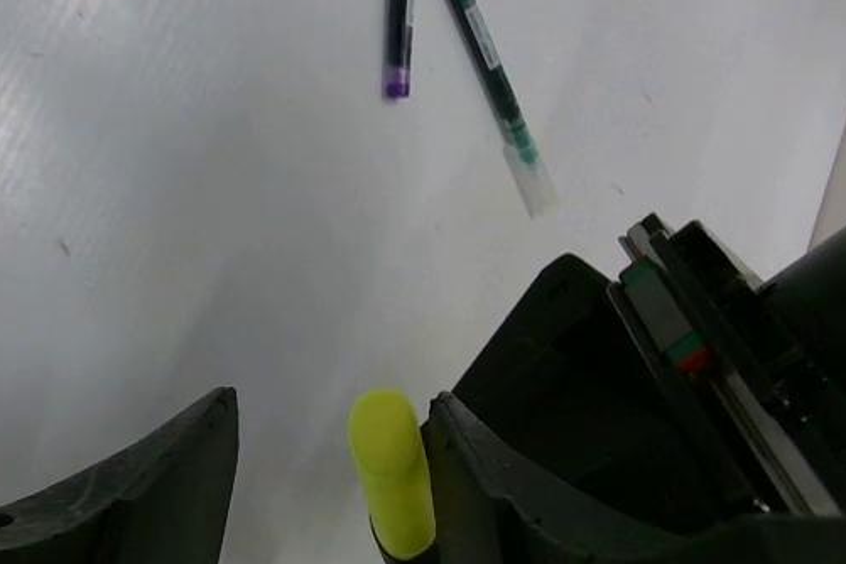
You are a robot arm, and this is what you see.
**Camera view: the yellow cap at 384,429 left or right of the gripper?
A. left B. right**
B

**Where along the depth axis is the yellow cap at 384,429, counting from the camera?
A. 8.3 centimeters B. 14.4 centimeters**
B

